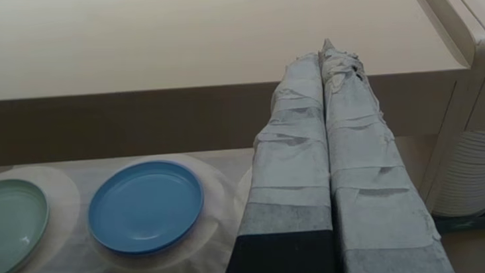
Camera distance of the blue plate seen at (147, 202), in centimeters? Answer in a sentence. In camera coordinates, the blue plate seen at (147, 202) has a depth of 74.6 cm.
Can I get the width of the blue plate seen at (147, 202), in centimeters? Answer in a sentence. Side to side, the width of the blue plate seen at (147, 202) is about 19.2 cm.
